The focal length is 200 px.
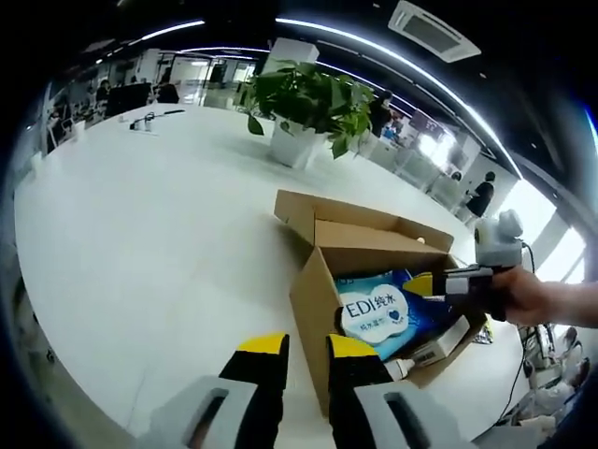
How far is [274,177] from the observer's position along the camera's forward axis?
44.0 cm

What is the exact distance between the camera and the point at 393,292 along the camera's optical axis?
0.24 m

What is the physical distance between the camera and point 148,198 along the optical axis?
25.4 centimetres

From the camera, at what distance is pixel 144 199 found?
24.8 cm

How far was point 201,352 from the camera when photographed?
0.15 m

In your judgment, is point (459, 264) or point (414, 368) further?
point (459, 264)

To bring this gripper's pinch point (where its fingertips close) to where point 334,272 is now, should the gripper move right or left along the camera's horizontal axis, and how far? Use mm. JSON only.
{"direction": "right", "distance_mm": 32}

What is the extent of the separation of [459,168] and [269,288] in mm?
3838

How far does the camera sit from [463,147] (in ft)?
11.41

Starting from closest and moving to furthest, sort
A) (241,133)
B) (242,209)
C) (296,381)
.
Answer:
(296,381) < (242,209) < (241,133)

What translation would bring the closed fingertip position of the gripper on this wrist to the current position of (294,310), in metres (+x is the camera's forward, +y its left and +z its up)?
(0.097, 0.013, -0.028)

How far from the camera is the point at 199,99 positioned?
3.44m

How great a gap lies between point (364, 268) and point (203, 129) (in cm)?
69.4

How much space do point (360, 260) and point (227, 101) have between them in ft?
16.61

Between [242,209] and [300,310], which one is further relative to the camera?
[242,209]

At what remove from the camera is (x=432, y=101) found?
329.4 centimetres

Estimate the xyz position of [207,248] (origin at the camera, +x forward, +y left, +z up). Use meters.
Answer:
(0.242, 0.135, -0.007)

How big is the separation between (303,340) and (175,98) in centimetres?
447.6

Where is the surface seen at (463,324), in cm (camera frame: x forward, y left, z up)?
(21.8, -24.6, -12.7)

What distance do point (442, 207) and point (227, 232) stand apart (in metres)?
1.22

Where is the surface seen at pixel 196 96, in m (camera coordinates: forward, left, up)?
(3.371, 2.839, 3.738)

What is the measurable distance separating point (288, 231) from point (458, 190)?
3.29 metres

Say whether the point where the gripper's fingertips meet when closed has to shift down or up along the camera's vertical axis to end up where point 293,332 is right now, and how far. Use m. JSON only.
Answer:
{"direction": "down", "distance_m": 0.051}

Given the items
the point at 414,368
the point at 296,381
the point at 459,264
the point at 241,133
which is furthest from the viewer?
the point at 241,133

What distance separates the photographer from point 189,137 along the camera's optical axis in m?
0.47

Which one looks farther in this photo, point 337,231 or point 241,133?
point 241,133

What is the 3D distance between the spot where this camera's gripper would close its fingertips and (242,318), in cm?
10.5
